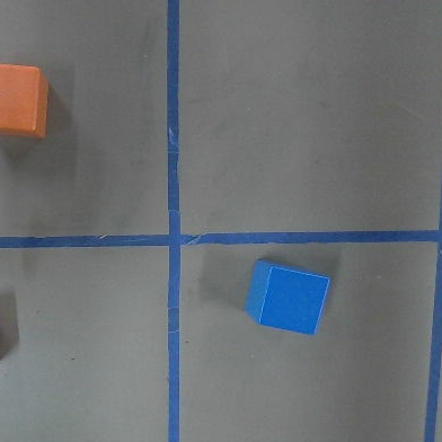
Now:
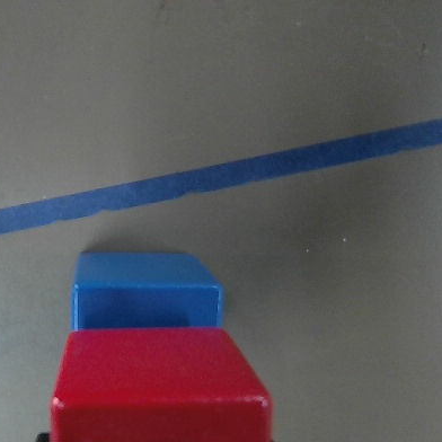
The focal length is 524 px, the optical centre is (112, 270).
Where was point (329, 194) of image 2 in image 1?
[375, 254]
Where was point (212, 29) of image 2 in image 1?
[335, 175]
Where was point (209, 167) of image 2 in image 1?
[323, 232]
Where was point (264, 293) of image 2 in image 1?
[337, 295]
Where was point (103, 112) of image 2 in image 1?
[281, 200]
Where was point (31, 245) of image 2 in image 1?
[236, 251]
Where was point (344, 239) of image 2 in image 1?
[378, 276]
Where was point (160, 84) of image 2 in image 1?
[309, 193]
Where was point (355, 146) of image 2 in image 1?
[390, 235]
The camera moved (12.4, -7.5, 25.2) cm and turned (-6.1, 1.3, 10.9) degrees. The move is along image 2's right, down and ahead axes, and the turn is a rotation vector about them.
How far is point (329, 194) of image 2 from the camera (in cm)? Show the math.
Same point in image 1: (375, 254)
Lens distortion: small
Without the rotation = (375, 254) rotated by (6.1, -1.3, -10.9) degrees = (351, 150)
Disparity in y = 150 − 194 = -44 px
Pixels from centre = 150 − 270 = -120 px
Depth = (focal length × move down − pixels from centre × move ahead) / disparity = (524 × (-7.5) − (-120) × 25.2) / (-44) = (-3930 − (-3024)) / (-44) = -906 / (-44) = 20.6 cm
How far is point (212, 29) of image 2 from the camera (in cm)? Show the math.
Same point in image 1: (335, 175)
Lens distortion: small
Without the rotation = (335, 175) rotated by (6.1, -1.3, -10.9) degrees = (300, 77)
Disparity in x = 300 − 212 = 88 px
Pixels from centre = 300 − 112 = 188 px
Depth = (focal length × move right − pixels from centre × move ahead) / disparity = (524 × 12.4 − 188 × 25.2) / 88 = (6497.6 − 4737.6) / 88 = 1760 / 88 = 20.0 cm
